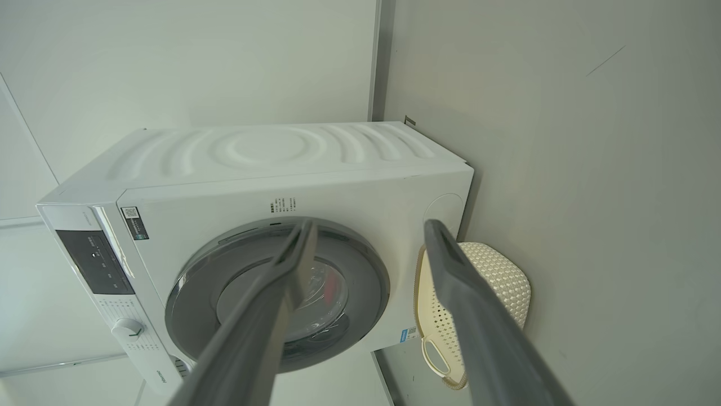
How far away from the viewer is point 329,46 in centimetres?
94.7

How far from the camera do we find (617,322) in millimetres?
389

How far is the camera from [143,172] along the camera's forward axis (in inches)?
20.25

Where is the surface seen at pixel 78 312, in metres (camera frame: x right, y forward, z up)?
(-1.281, 1.197, -0.402)

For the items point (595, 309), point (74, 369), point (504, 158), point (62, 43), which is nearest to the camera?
point (595, 309)

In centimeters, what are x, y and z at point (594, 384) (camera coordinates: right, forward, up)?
(37.0, 42.0, -25.3)

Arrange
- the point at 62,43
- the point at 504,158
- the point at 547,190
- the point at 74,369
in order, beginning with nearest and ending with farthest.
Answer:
the point at 547,190
the point at 504,158
the point at 62,43
the point at 74,369

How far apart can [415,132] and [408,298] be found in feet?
1.667

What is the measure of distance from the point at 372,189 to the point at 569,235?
14.05 inches

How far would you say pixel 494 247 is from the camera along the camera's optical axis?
0.631 metres

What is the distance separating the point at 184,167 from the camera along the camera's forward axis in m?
0.543

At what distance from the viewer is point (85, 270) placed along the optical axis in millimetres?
478

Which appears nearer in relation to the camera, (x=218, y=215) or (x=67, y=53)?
(x=218, y=215)

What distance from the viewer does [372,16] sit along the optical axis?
37.08 inches

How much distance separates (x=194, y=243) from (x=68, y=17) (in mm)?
794

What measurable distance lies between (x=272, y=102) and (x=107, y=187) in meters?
0.644

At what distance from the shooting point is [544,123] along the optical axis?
0.496 metres

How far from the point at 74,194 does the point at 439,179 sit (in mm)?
667

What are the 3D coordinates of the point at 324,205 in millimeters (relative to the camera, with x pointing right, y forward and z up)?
(-72, 548, 37)

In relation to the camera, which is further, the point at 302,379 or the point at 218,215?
the point at 302,379

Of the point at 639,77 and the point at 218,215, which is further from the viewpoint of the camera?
the point at 218,215

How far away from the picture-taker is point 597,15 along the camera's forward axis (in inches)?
15.59

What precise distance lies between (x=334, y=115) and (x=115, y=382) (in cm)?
168.1
